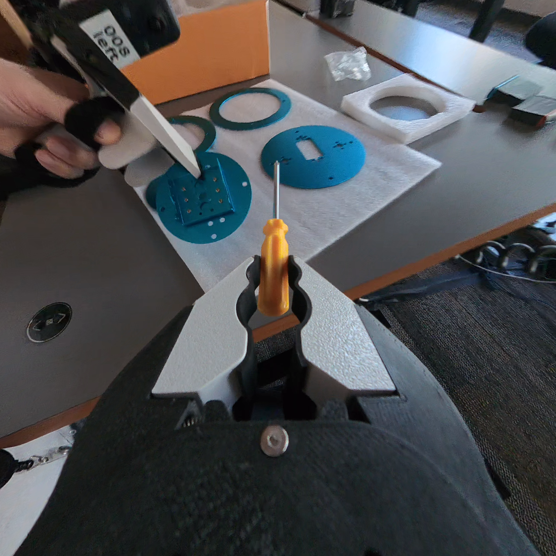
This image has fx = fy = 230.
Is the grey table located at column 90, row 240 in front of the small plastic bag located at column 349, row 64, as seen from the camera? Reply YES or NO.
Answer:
YES.
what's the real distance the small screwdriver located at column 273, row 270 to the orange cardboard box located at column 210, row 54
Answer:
405 mm.
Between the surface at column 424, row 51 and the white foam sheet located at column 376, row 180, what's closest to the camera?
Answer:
The white foam sheet located at column 376, row 180.
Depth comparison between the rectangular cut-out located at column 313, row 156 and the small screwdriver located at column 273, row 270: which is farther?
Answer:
The rectangular cut-out.
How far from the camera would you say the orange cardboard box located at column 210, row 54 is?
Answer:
350 mm.
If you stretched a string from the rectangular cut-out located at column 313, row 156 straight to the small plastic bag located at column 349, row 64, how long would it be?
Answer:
232 mm.
